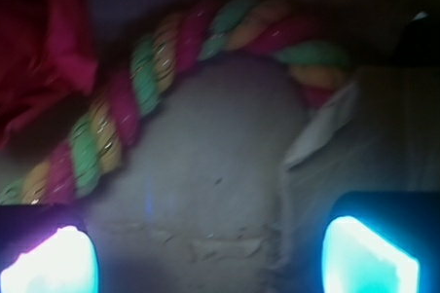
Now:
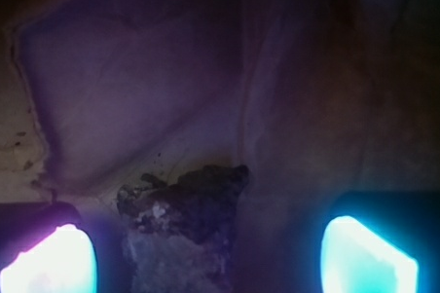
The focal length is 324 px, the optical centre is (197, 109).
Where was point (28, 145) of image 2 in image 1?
[253, 239]
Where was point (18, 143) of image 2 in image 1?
[240, 236]
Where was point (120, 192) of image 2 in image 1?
hidden
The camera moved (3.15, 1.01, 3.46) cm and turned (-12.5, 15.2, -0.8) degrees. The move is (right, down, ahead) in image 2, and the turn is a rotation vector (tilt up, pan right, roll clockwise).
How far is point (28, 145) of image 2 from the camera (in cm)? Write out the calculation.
Same point in image 1: (253, 239)
Lens distortion: small
Without the rotation = (253, 239) rotated by (12.5, -15.2, 0.8) degrees = (164, 161)
Disparity in x = 164 - 28 = 136 px
Pixels from centre = 164 - 197 = -33 px
Depth = (focal length × move right - pixels from centre × move ahead) / disparity = (324 × 3.15 - (-33) × 3.46) / 136 = (1020.6 - (-114.18)) / 136 = 1134.78 / 136 = 8.3 cm
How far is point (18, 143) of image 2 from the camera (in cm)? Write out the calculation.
Same point in image 1: (240, 236)
Lens distortion: too large to triangulate
Depth ≈ 8.4 cm
